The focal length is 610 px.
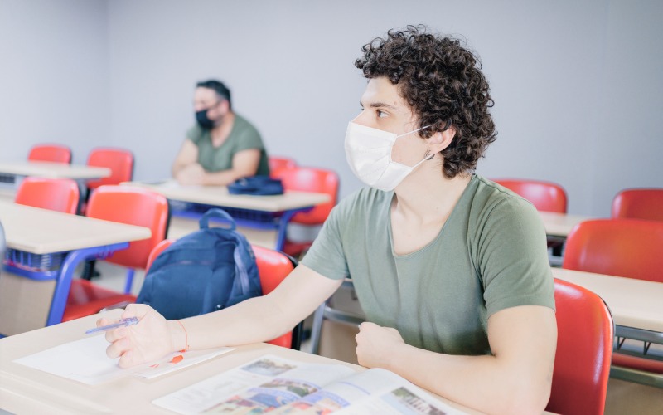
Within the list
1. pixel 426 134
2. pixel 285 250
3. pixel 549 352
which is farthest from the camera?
pixel 285 250

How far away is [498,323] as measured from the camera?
106 centimetres

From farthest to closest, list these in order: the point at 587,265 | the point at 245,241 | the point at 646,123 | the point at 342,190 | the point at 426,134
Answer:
the point at 342,190
the point at 646,123
the point at 587,265
the point at 245,241
the point at 426,134

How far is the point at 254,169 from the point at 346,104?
1.46 m

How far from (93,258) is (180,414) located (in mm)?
1681

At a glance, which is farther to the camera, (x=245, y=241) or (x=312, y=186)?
(x=312, y=186)

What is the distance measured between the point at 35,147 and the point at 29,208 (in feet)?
11.3

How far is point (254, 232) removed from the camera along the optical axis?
3330mm

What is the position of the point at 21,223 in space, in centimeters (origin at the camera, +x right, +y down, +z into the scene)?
(-118, 6, 233)

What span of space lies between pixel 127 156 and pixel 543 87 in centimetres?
336

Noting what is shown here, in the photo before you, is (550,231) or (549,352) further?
(550,231)

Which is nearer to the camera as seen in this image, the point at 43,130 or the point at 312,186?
the point at 312,186

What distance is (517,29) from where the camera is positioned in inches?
173

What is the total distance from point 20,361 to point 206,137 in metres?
3.22

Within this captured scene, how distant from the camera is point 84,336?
4.13 ft

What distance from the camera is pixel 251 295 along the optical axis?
1519 mm

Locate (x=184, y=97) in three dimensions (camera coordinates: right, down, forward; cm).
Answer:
(-148, -111, 619)

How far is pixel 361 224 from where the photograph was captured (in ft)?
4.52

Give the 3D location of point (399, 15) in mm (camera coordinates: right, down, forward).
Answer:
(544, -1525, 4879)

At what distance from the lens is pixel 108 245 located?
86.6 inches

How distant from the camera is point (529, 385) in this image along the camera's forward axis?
99 cm

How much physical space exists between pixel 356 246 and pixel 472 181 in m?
0.29

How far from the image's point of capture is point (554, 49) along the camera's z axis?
427 centimetres
